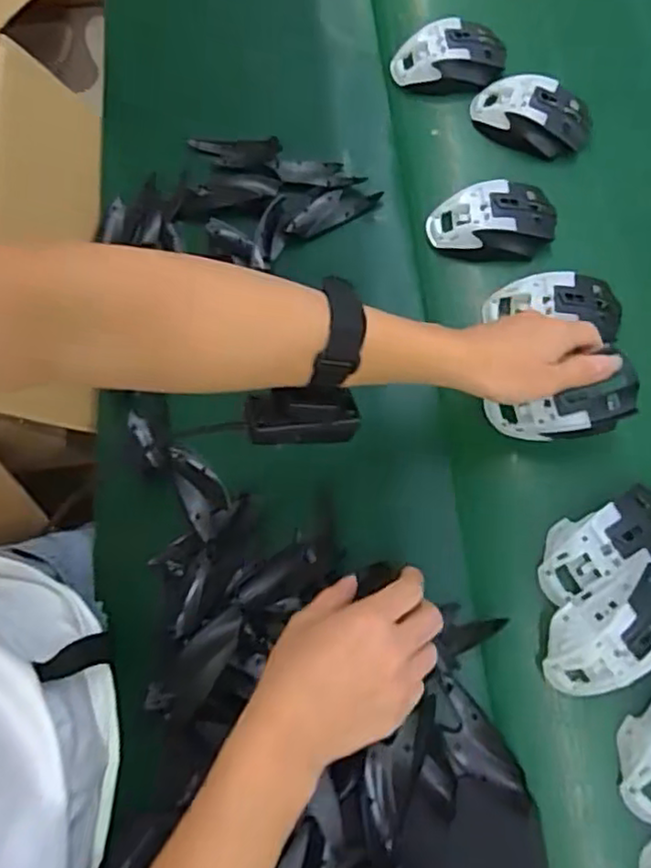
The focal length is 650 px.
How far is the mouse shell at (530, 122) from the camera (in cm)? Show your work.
Edge pixels: (473, 98), (588, 137)
Physical span ~ 12.1 cm
Span in the image = sqrt((588 - 473)**2 + (137 - 98)**2) = 121 px
Depth = focal length * physical span / span in the image = 650 * 12.1 / 121 = 65.0 cm
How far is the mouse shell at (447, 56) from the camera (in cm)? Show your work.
Edge pixels: (390, 60), (506, 60)
Physical span ~ 12.0 cm
Span in the image = 506 - 390 = 116 px
Depth = focal length * physical span / span in the image = 650 * 12.0 / 116 = 67.2 cm
